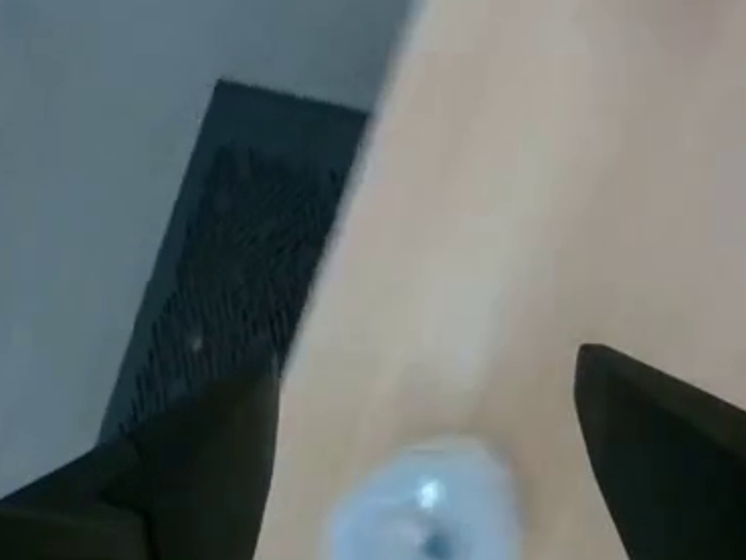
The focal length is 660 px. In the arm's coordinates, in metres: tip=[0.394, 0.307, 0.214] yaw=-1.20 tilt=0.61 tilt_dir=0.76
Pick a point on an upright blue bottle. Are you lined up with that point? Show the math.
Upright blue bottle: at (421, 524)
Where the gripper would land if lowered straight down: (468, 386)
Error right in the picture ≈ -0.013 m
Error up in the picture ≈ -0.034 m
Picture right, in the arm's axes = (cos(yaw), sin(yaw)) = (cos(-1.20), sin(-1.20)) = (0.362, -0.932)
Picture up, in the arm's axes = (-sin(yaw), cos(yaw)) = (0.932, 0.362)
Move = error right × picture right + error up × picture up = -0.013 × (0.362, -0.932) + (-0.034) × (0.932, 0.362) = (-0.036, 0.000) m
New position = tip + move = (0.394, 0.307) + (-0.036, 0.000) = (0.358, 0.307) m
Length of the move = √((-0.036)² + 0.000²) = 0.036 m
Lined up (within 0.02 m)? 0.036 ≥ 0.02, so no
